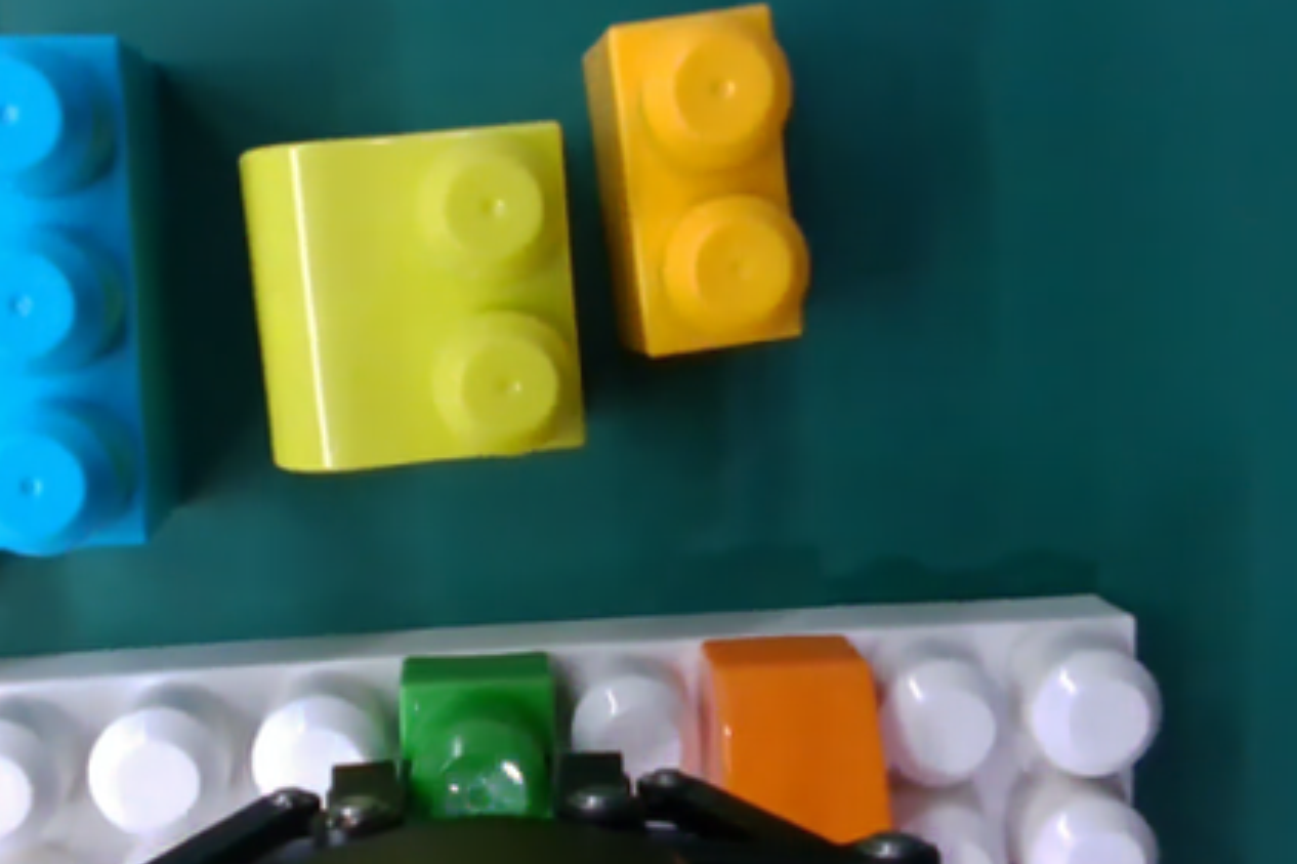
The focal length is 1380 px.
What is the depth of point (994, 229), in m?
0.311
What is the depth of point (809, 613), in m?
0.315
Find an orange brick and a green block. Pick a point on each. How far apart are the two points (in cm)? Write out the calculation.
Orange brick: pixel (794, 699), depth: about 27.8 cm
Green block: pixel (477, 699), depth: about 23.5 cm
Offset across the image: about 6.3 cm
Depth offset = 27.8 - 23.5 = 4.3 cm
Distance = sqrt(offset across the image^2 + depth offset^2) = sqrt(6.3^2 + 4.3^2) = 7.6 cm
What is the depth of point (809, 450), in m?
0.316
